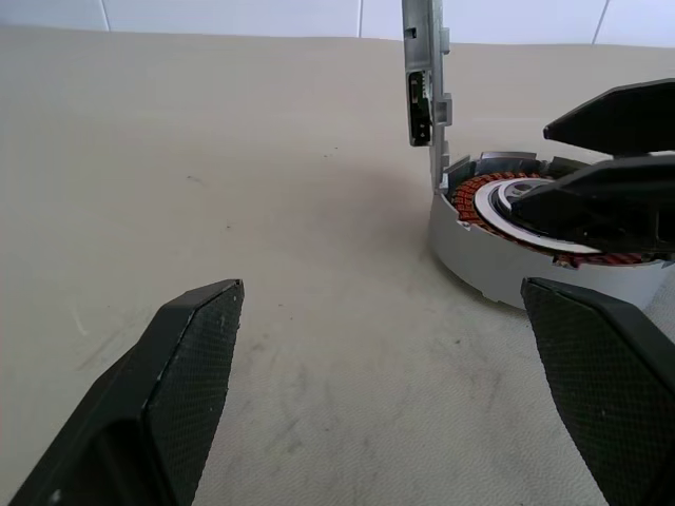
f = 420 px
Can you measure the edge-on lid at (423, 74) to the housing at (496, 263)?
roughly 7.0 centimeters
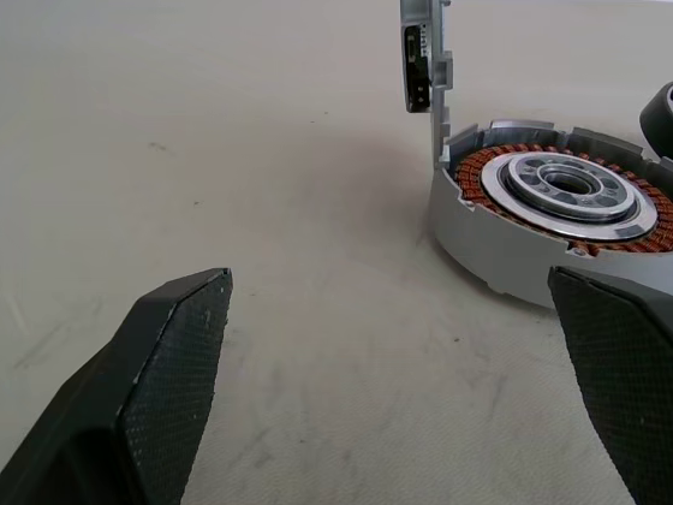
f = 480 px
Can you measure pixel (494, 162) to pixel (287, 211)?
roughly 8.1 centimeters
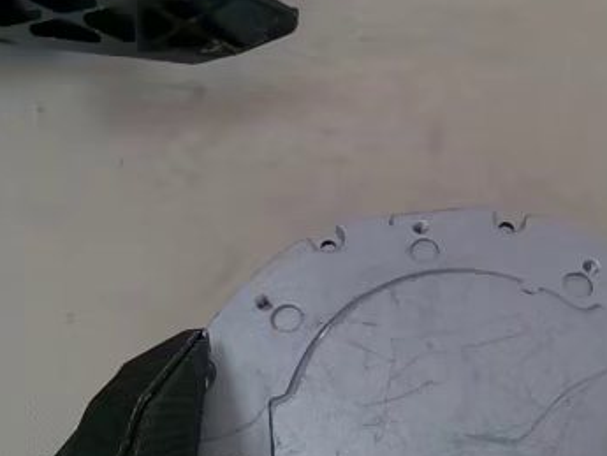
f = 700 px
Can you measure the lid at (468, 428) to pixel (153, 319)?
roughly 10.5 centimeters
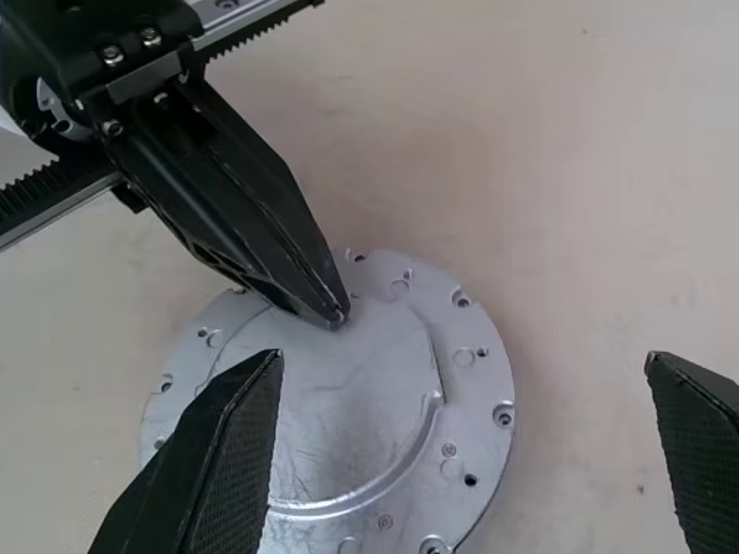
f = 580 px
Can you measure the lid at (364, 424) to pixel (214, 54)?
roughly 9.7 centimeters
